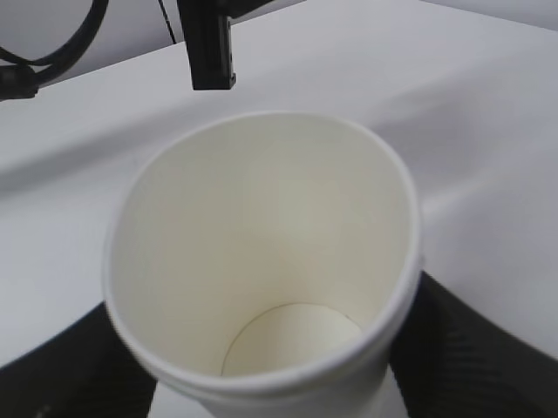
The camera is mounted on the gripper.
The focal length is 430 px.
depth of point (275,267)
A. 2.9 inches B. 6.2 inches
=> B. 6.2 inches
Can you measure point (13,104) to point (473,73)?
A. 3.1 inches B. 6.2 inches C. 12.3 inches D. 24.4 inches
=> D. 24.4 inches
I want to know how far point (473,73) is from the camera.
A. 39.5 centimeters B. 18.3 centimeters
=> A. 39.5 centimeters
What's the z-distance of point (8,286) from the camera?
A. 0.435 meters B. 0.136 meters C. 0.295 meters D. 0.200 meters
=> C. 0.295 meters
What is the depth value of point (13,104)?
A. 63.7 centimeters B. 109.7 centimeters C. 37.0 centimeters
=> A. 63.7 centimeters
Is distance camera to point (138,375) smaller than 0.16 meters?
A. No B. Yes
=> B. Yes
